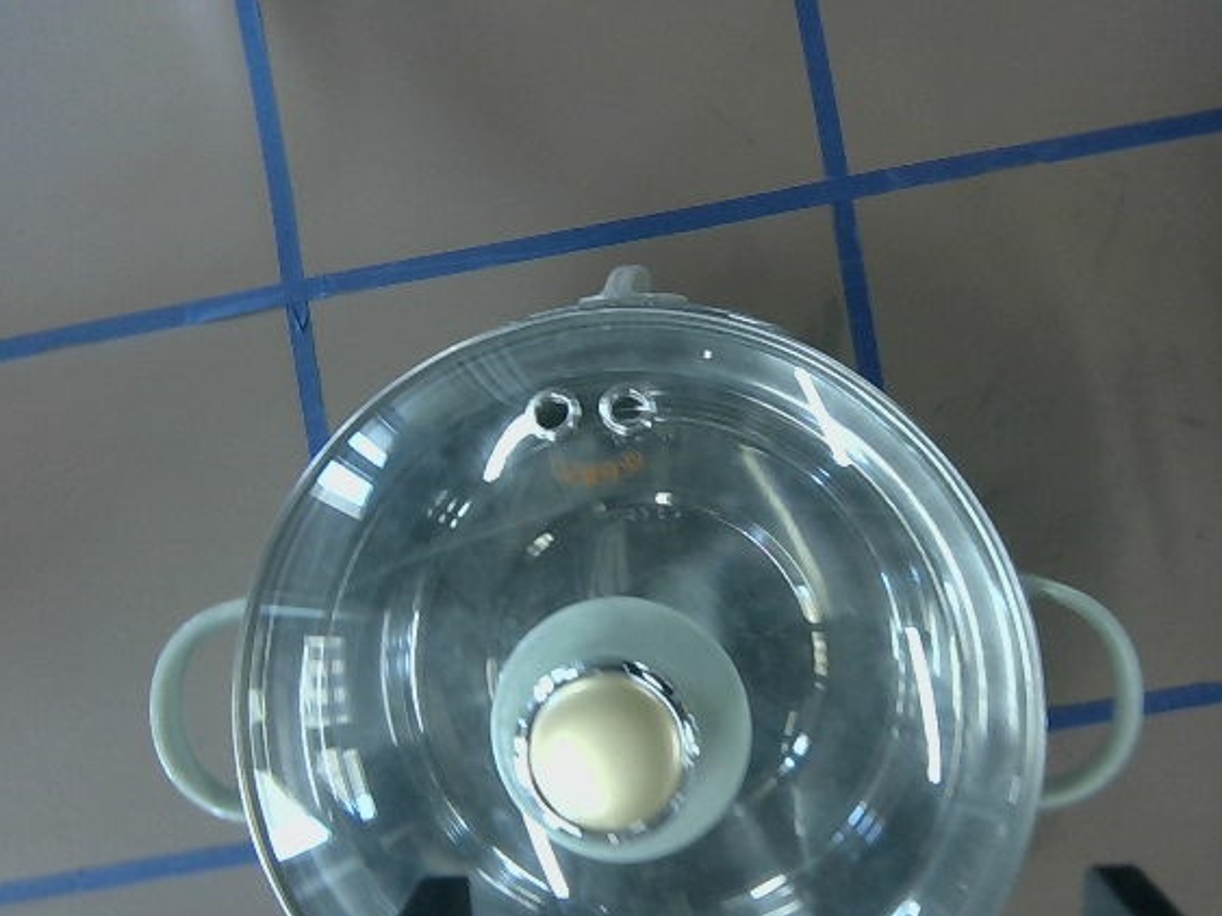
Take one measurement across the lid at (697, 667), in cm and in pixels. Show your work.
True size ≈ 23.8 cm
Opposite edges: (244, 667), (1038, 667)
Size in pixels = 1038 − 244 = 794 px
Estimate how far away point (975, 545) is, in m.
0.297
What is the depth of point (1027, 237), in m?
0.425
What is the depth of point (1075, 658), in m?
0.426
